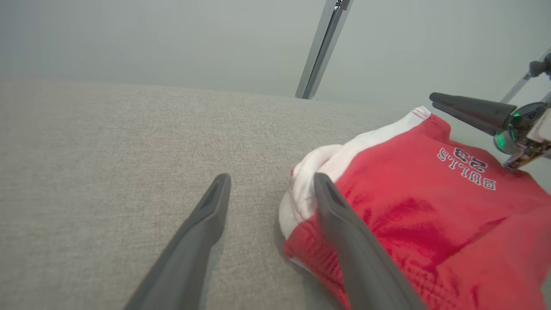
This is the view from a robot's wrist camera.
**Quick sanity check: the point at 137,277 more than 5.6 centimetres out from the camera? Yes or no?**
yes

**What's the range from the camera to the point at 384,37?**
~57.4 centimetres

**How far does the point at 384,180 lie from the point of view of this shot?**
~13.3 centimetres

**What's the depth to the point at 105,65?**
~42.2 centimetres

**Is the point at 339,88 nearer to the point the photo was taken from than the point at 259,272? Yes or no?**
no

